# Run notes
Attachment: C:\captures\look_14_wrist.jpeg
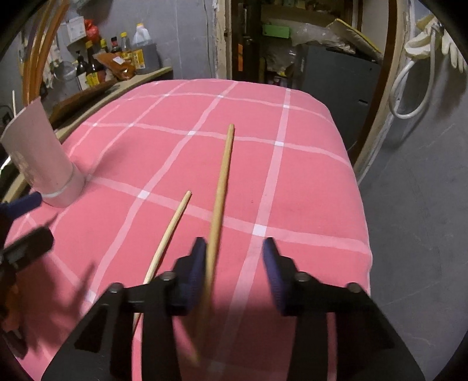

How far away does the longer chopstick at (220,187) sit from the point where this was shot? 15.6 cm.
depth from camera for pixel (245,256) It's about 12.2 cm away.
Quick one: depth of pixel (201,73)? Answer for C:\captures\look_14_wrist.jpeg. Maybe 63.2 cm.
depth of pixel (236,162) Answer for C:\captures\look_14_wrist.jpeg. About 17.7 cm.
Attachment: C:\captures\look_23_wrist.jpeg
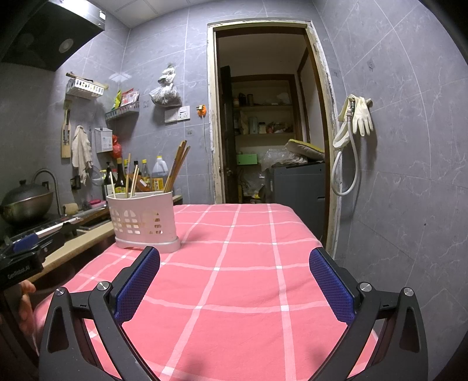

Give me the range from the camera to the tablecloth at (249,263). It's 30.5 cm away.
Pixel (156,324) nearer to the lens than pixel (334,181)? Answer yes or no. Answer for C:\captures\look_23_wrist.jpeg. Yes
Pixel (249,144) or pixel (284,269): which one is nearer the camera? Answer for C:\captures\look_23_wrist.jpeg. Pixel (284,269) sits closer.
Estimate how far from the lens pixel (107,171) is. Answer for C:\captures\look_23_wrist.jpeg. 93.3 cm.
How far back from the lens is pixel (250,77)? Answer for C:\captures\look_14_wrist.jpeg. Approximately 123.8 cm.
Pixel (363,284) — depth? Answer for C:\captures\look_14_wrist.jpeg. 9.9 cm.
